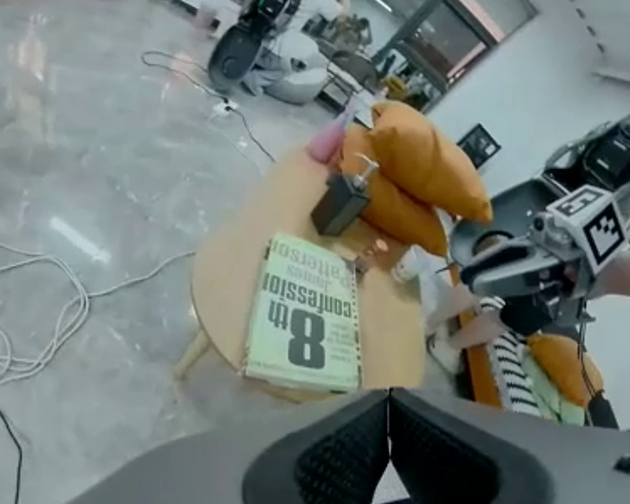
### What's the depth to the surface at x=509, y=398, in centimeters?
Approximately 72.9 centimeters

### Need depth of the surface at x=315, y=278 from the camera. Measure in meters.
Approximately 0.442 meters

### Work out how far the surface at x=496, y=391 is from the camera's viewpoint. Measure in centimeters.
Approximately 80.2 centimeters

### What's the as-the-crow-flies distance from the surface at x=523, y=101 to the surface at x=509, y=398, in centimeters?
Approximately 319.8 centimeters

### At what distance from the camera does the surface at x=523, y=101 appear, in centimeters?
Approximately 209.4 centimeters

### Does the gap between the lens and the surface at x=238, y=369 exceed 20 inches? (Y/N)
N

